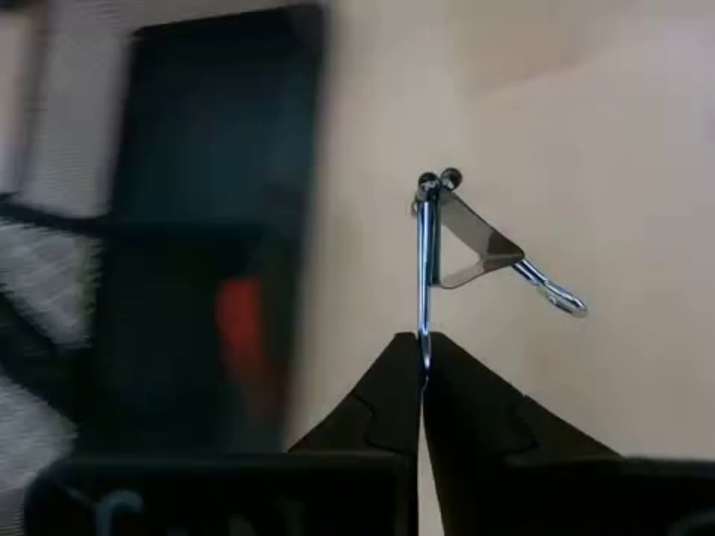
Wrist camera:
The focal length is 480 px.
The range from the camera to the red eraser seen at 236,319 is 0.194 metres.
Point 169,335 has a depth from the camera of 0.203 metres.
The camera is separated from point 569,231 by 0.161 metres.
The range from the camera to the small black binder clip seen at 469,246 is 0.170 metres.
Relative to the camera, point 303,405 sits at a depth of 0.181 metres.
